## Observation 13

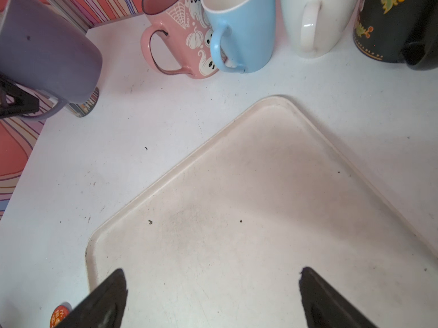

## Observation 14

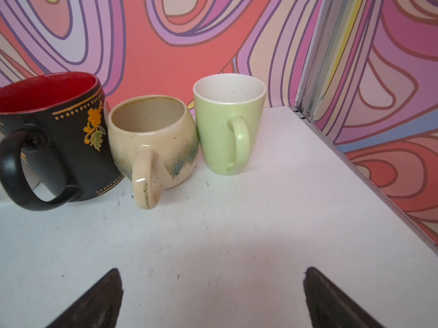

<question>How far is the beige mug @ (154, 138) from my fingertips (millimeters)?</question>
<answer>approx. 126 millimetres</answer>
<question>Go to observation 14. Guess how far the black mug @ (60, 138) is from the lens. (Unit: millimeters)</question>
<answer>approx. 182 millimetres</answer>
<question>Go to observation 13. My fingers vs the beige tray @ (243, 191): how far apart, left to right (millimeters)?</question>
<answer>right by 46 millimetres</answer>
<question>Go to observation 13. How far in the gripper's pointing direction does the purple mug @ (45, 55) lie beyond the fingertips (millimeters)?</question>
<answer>approx. 174 millimetres</answer>
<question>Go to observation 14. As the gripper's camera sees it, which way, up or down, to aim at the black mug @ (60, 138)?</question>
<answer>up</answer>
